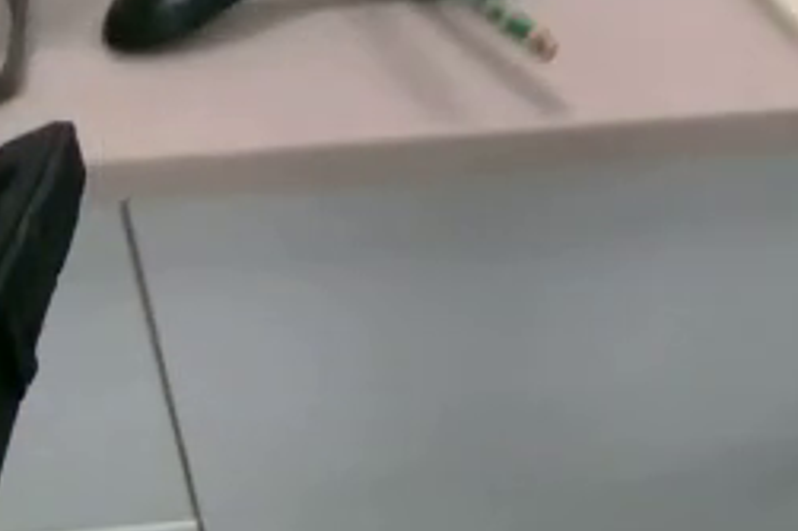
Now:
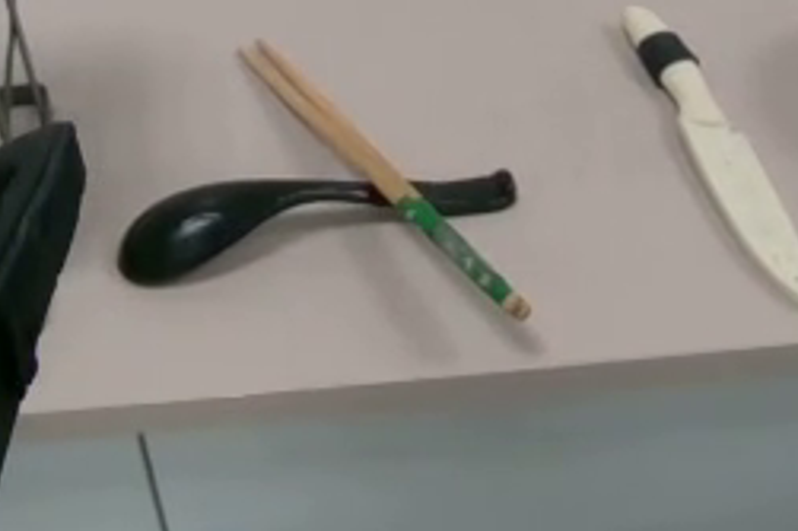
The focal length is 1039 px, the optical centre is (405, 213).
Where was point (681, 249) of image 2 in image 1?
[717, 23]
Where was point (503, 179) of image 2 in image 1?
out of view
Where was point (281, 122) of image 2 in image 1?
out of view
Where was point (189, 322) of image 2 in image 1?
[175, 88]
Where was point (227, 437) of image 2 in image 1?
[219, 214]
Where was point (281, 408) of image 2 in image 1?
[277, 168]
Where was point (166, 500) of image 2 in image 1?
[155, 299]
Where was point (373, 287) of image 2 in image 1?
[379, 55]
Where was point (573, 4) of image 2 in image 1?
out of view
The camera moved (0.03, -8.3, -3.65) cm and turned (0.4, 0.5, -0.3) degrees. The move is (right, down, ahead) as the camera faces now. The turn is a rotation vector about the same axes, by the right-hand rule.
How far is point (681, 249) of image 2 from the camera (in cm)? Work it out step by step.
Match in image 1: (717, 23)
Lens distortion: small
Corrected for the turn = (717, 23) rotated by (-0.4, -0.5, 0.3) degrees = (708, 33)
Disparity in y = 33 - 249 = -216 px
Pixels from centre = 33 - 213 = -180 px
Depth = (focal length * move down - pixels from centre * move ahead) / disparity = (1039 * (-8.3) - (-180) * (-3.65)) / (-216) = (-8623.7 - 657) / (-216) = -9280.7 / (-216) = 43.0 cm
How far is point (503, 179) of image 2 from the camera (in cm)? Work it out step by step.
Match in image 1: out of view, so can't triangulate
Depth by eye: about 44.3 cm
